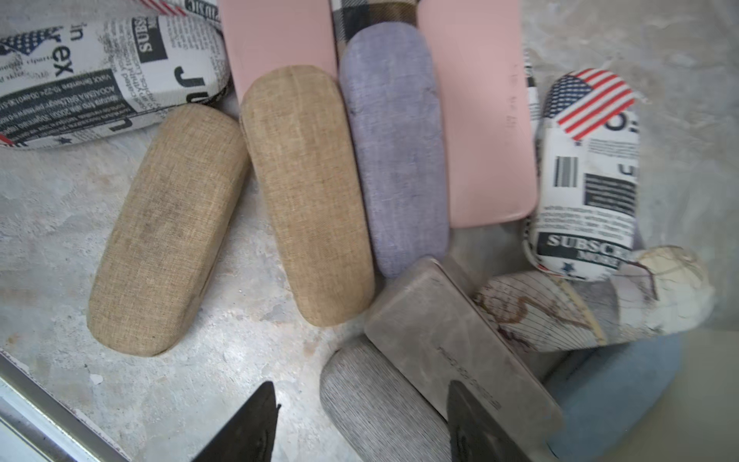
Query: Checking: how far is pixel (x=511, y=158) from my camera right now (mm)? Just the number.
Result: 185
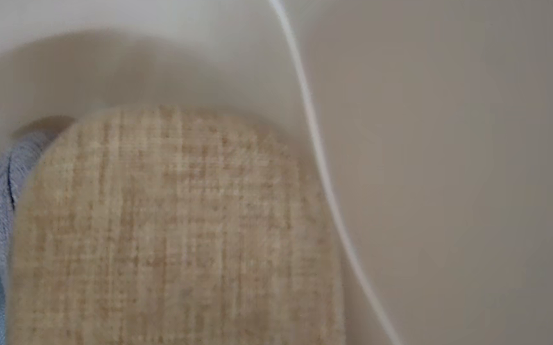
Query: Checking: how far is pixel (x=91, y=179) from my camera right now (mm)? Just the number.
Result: 72
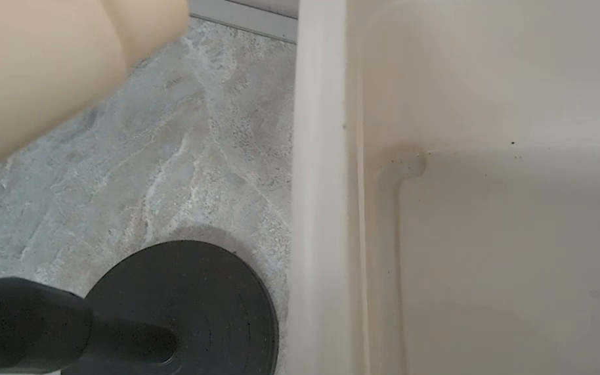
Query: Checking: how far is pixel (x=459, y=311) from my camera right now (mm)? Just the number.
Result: 237
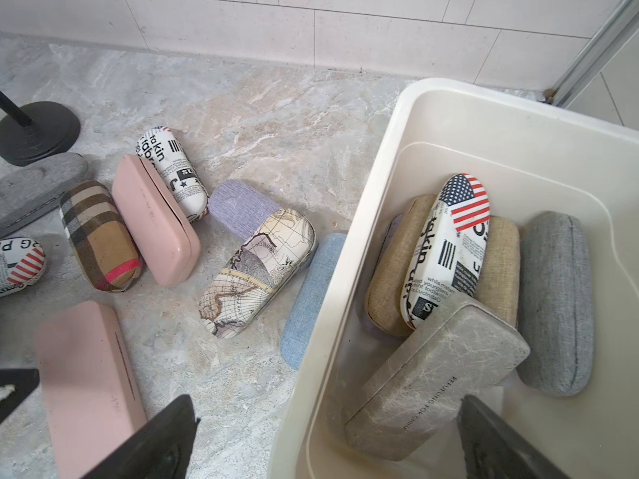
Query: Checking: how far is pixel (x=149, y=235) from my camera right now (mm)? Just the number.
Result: 313
